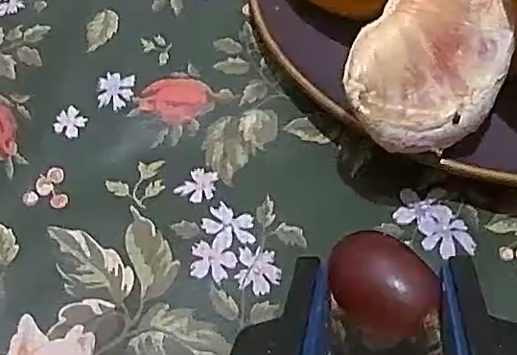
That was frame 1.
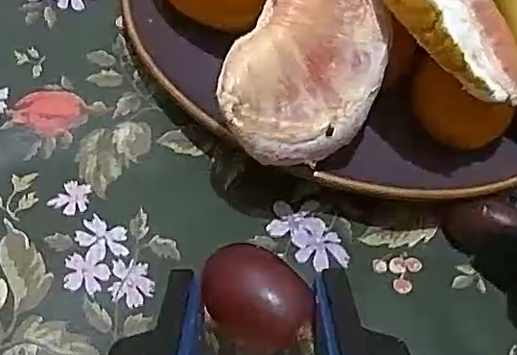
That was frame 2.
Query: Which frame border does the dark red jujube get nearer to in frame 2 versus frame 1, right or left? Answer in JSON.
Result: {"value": "left"}
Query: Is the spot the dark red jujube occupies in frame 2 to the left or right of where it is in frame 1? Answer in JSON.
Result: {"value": "left"}
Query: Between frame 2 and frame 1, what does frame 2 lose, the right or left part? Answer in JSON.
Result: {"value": "left"}
